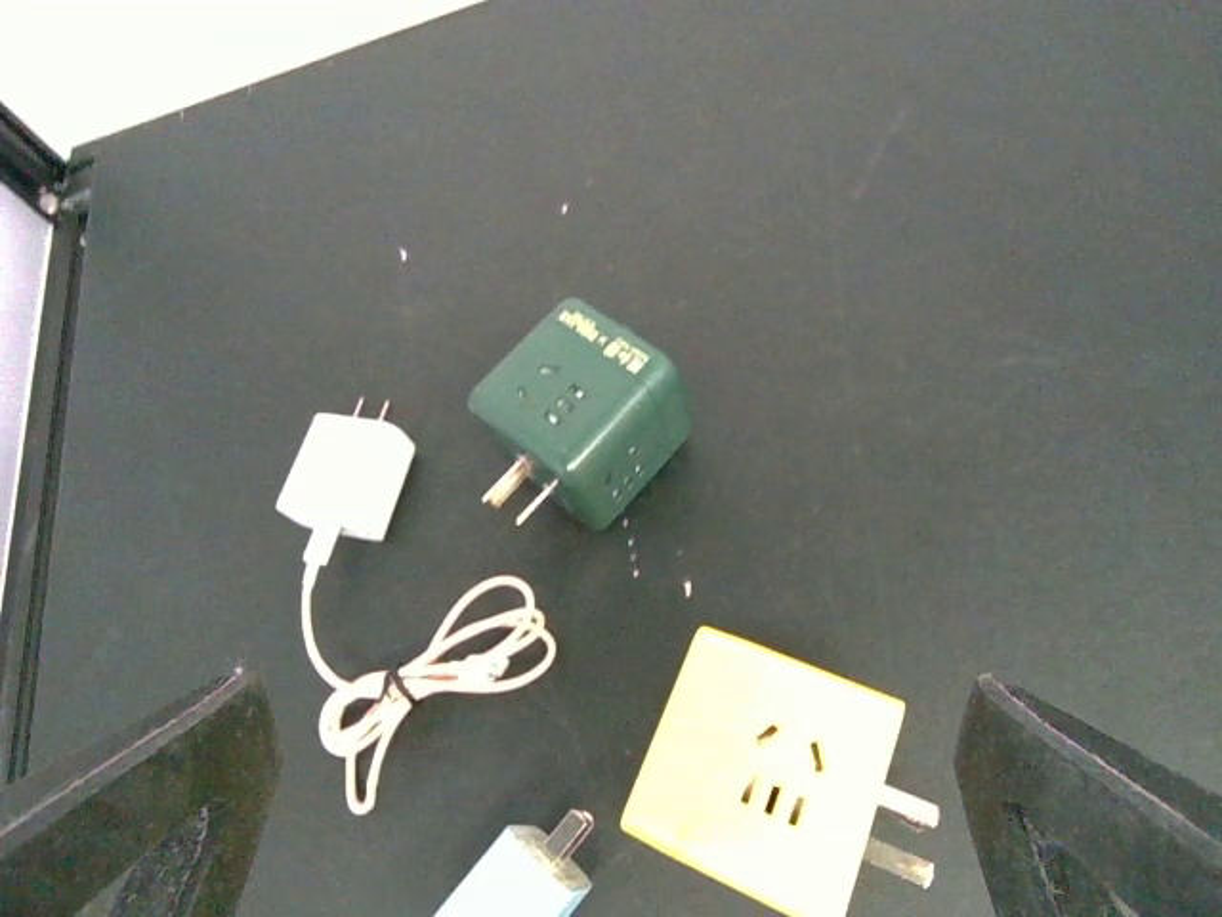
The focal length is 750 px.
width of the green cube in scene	0.071 meters.
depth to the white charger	0.299 meters.
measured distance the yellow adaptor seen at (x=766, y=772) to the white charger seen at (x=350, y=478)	0.194 meters.
